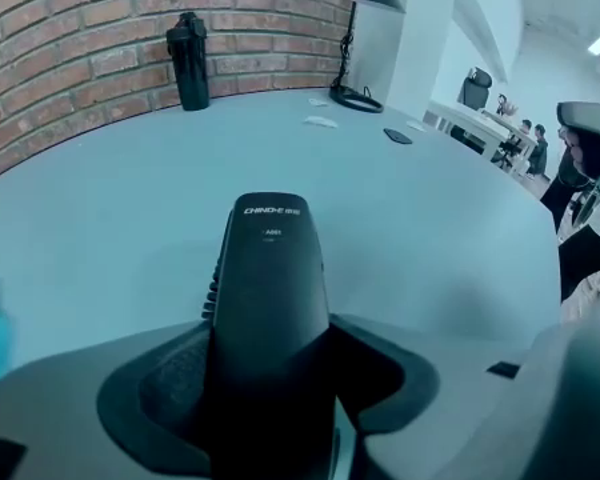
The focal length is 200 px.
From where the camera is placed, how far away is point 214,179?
21.4 cm

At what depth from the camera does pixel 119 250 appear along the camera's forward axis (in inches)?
5.42

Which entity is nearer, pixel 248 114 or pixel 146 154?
pixel 146 154

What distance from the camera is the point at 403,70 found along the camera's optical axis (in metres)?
0.545

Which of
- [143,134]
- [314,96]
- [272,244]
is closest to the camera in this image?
[272,244]

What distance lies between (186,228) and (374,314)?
0.173 meters

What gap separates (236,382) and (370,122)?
51.8 centimetres

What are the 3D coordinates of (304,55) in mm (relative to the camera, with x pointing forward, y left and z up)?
(498, -37, 588)

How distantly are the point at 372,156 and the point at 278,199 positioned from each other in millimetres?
245

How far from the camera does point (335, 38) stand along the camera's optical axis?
50.4 centimetres

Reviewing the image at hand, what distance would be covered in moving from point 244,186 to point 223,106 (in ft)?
1.106

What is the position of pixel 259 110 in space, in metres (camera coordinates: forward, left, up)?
(0.387, 0.084, 0.290)

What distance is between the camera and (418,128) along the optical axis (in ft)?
1.490

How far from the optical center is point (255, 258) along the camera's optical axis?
0.342 feet

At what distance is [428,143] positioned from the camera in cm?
39.5

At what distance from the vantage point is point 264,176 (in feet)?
0.753

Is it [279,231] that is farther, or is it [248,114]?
[248,114]

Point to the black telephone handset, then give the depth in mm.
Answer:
(271, 307), 96 mm
